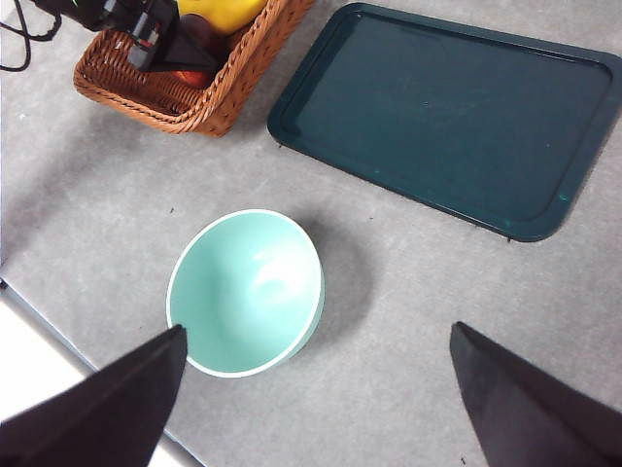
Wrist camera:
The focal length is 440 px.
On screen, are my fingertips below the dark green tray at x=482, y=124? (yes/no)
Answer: Yes.
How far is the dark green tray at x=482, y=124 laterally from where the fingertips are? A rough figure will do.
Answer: 13 centimetres right.
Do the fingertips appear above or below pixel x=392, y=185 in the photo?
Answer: Below.
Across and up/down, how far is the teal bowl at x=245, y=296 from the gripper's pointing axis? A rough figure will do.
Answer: 6 centimetres left / 11 centimetres down.
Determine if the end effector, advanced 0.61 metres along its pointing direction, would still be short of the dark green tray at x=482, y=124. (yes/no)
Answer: No.
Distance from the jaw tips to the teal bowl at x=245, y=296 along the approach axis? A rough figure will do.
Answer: 22 centimetres.
